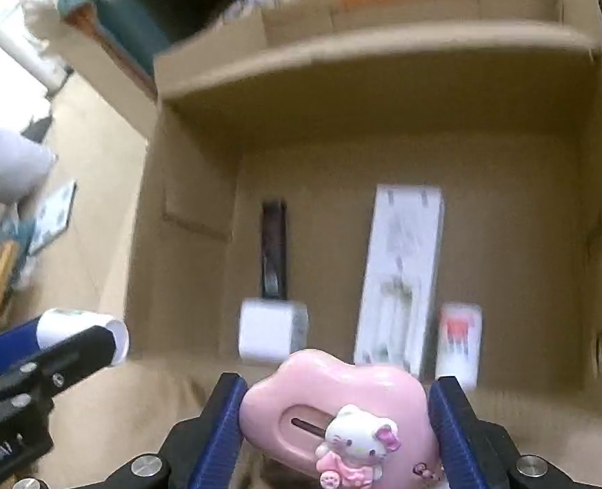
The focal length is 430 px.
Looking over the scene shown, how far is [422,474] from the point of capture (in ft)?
0.309

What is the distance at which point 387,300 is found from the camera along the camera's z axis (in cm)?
26.6

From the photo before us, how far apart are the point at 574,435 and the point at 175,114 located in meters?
0.344

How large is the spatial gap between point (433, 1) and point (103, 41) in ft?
1.461

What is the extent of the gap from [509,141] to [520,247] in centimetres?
7.8

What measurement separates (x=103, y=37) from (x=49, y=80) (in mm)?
2448

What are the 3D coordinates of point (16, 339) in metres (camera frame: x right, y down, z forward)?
(-0.142, 0.043, 0.173)

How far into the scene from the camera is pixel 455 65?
0.676 feet

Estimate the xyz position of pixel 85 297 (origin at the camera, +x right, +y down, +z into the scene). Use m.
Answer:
(-0.672, 0.152, 1.195)

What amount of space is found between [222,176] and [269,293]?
106 mm

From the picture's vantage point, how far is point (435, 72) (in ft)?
0.715

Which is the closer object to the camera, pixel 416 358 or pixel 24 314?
pixel 416 358

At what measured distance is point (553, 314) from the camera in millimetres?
231

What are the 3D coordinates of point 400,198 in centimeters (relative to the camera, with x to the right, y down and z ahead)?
(6.5, -3.1, 27.5)

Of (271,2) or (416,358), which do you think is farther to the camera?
(271,2)

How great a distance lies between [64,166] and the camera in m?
1.711

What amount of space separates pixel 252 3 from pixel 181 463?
0.496 metres

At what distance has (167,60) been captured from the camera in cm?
28.8

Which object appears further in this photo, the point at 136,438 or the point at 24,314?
the point at 24,314

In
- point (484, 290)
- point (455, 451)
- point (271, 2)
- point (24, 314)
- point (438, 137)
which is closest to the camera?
point (455, 451)

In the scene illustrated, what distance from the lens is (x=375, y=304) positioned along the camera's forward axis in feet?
0.884

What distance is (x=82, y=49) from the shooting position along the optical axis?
797 millimetres

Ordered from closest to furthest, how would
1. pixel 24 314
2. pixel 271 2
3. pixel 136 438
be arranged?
1. pixel 136 438
2. pixel 271 2
3. pixel 24 314
